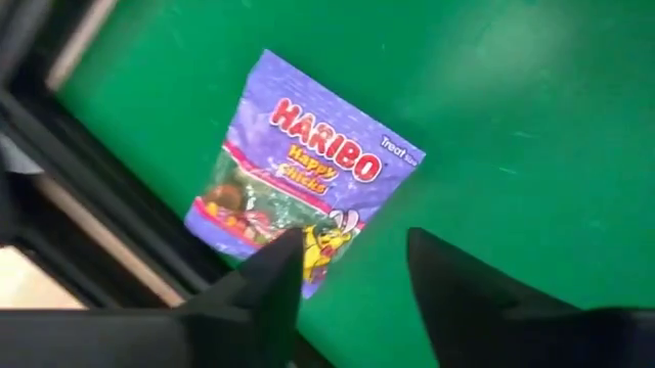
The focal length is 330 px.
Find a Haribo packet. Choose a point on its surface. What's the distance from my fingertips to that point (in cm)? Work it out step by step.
Where the fingertips would meet: pixel (360, 244), depth ≈ 11.0 cm
Haribo packet: pixel (302, 168), depth ≈ 14.2 cm
Ahead = object depth - fingertip depth = 14.2 - 11.0 = 3.2 cm
Right of the fingertips ≈ -2.2 cm
Down from the fingertips ≈ -2.7 cm
Distance = √(ahead² + right² + down²) = √(3.2² + (-2.2)² + (-2.7)²) = 4.7 cm
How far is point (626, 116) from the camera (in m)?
0.123
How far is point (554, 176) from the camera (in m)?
0.135
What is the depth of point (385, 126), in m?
0.132
